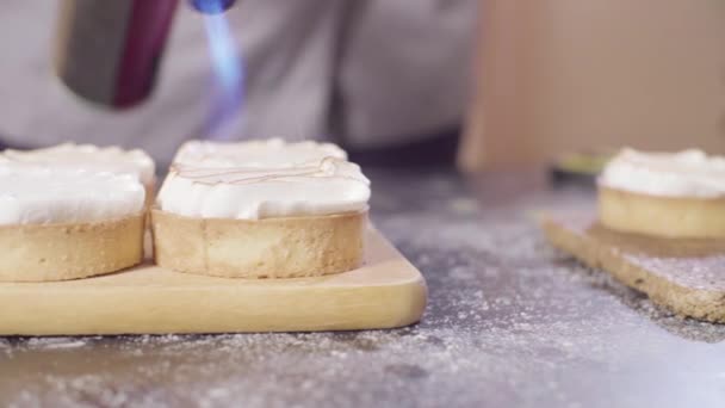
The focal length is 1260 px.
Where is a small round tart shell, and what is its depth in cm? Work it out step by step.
Pixel: (259, 245)
Edges: (154, 245), (361, 245)
Size in the image = 361 − 154 = 207 px
True size ≈ 7.8 cm
Distance from the camera = focal length × true size / size in the image = 1260 × 7.8 / 207 = 47.5 cm
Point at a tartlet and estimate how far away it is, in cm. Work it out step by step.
Pixel: (261, 212)
Edges: (152, 217), (366, 208)
Size in the image = √((366 − 152)² + (217 − 208)²) = 214 px
True size ≈ 8.2 cm
Distance from the camera = focal length × true size / size in the image = 1260 × 8.2 / 214 = 48.3 cm
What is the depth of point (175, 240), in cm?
48.2
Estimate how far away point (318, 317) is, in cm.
46.2
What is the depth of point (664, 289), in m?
0.497
